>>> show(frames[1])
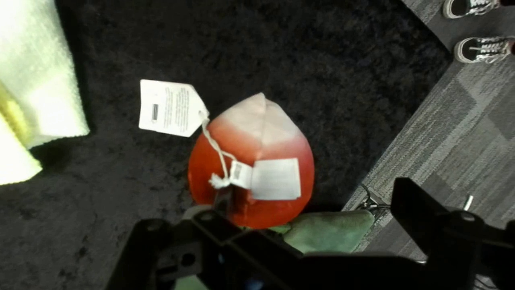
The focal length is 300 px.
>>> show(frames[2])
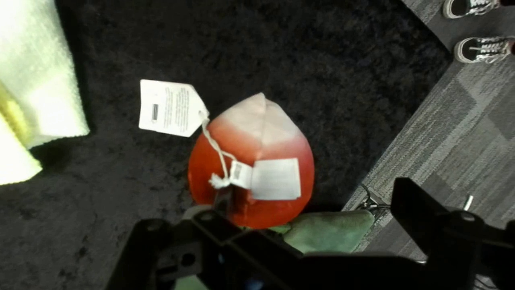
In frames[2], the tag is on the left.
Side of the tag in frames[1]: left.
